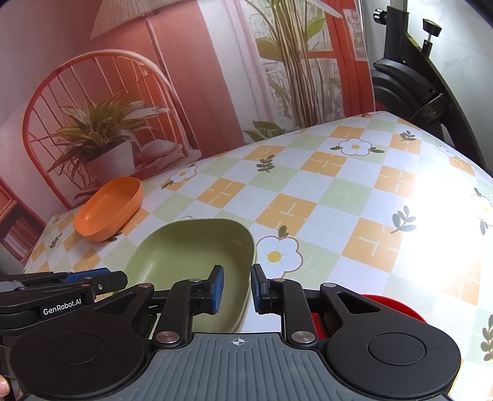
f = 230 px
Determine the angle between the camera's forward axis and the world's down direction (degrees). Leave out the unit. 51
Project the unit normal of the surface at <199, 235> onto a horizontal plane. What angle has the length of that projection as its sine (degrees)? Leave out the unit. 57
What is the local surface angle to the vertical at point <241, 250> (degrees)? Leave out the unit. 45
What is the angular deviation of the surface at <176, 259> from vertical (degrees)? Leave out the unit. 78
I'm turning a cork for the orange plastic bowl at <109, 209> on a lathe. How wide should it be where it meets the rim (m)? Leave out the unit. 0.148
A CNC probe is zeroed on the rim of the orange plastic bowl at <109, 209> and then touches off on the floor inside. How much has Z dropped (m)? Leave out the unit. 0.027
